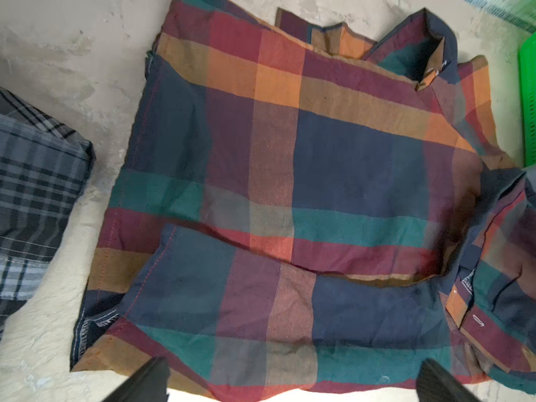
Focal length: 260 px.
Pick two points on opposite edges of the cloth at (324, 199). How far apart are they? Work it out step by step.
Real size ≈ 33.8 cm
Edges: (316, 391), (331, 54)
Apparent size = √((331 - 316)² + (391 - 54)²) = 337 px
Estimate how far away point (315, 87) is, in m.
0.300
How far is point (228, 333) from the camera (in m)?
0.230
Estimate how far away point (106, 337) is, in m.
0.208
